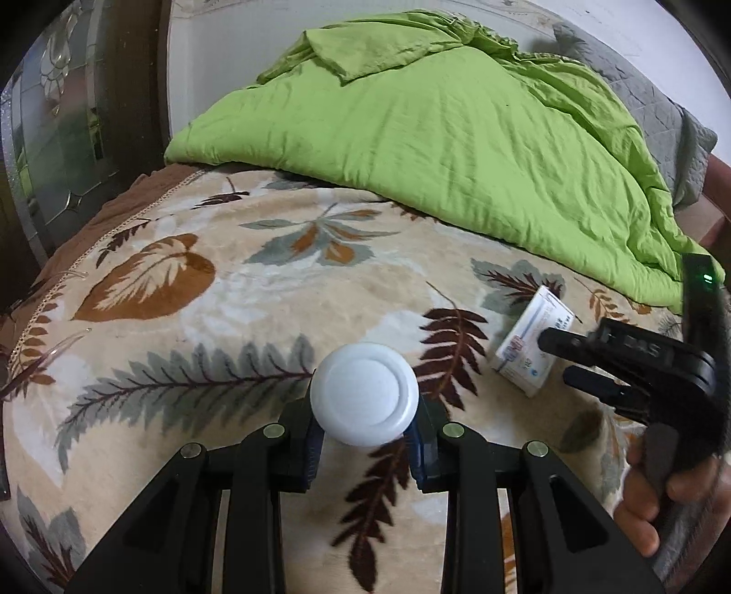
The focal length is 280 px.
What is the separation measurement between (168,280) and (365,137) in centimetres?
31.3

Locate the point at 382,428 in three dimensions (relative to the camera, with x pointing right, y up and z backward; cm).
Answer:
(0.5, -3.3, -6.9)

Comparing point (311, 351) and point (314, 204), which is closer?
point (311, 351)

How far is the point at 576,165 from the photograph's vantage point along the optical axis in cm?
36.9

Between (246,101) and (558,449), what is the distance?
0.619m

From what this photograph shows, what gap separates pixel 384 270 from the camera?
254mm

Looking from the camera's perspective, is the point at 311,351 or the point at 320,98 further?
the point at 320,98

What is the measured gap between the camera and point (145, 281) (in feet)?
0.669

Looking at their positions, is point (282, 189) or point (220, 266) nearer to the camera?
point (220, 266)

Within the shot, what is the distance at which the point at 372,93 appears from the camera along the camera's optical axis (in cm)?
34.2

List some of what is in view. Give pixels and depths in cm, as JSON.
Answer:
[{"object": "white round lid", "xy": [363, 395], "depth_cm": 7.2}, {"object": "leaf-print blanket", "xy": [229, 283], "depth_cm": 22.8}]

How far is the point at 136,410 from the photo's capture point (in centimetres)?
13.4

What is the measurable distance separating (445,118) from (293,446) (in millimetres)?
442

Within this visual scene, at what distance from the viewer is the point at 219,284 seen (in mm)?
226

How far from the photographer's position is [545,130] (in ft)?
1.205

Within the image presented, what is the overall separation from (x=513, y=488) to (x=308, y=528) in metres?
0.108

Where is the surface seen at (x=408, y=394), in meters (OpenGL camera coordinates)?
(0.012, -0.025, -0.074)

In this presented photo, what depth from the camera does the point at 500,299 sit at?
0.275 metres
